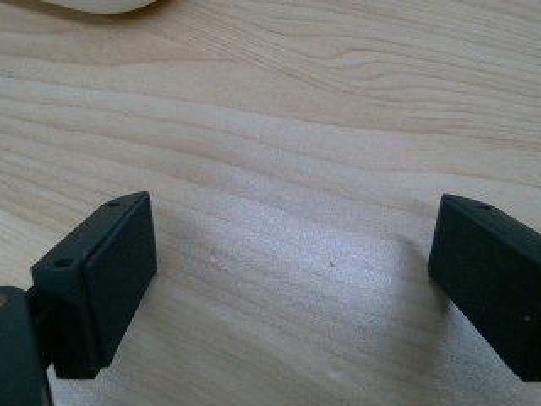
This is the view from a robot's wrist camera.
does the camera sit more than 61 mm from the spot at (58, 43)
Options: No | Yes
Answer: Yes
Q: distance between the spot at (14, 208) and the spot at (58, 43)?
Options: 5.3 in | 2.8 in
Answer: 2.8 in
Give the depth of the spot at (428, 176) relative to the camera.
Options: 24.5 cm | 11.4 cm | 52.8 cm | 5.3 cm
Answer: 11.4 cm
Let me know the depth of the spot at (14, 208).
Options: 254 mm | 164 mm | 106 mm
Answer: 106 mm
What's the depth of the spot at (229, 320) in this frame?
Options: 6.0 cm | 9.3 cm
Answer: 9.3 cm
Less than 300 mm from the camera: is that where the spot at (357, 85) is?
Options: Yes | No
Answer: Yes
